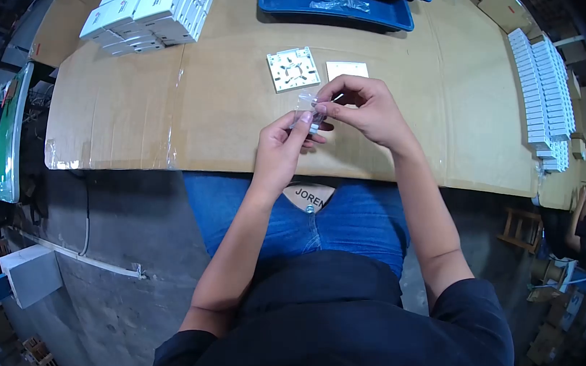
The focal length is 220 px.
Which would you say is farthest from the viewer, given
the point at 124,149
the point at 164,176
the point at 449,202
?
the point at 164,176

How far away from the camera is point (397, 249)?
0.433 meters

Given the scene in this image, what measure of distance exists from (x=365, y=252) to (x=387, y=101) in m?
0.288

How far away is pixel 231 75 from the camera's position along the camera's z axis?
405 millimetres

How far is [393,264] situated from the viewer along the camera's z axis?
1.383ft

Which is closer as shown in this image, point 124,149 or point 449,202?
point 124,149

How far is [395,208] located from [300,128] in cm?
29.1

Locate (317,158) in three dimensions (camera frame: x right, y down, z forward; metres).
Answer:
(0.047, -0.047, 0.425)

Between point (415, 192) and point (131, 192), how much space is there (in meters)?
1.416

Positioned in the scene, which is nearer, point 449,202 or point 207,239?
point 207,239

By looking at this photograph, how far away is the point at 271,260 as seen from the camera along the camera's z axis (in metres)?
0.394

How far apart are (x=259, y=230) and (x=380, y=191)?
0.941 ft

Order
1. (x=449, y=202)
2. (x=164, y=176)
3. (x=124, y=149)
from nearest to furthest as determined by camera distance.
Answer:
(x=124, y=149) < (x=449, y=202) < (x=164, y=176)

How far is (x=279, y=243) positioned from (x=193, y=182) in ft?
0.783

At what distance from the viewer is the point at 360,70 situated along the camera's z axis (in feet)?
1.342

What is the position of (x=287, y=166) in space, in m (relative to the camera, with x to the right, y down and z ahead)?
(-0.008, -0.022, 0.307)

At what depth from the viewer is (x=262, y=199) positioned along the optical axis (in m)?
0.313

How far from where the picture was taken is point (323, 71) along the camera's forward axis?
1.345ft

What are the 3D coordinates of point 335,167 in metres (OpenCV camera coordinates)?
(0.082, -0.031, 0.427)

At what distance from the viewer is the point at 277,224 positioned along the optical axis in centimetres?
44.9

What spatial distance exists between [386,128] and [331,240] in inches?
9.59

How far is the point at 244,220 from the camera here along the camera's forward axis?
32.3 centimetres
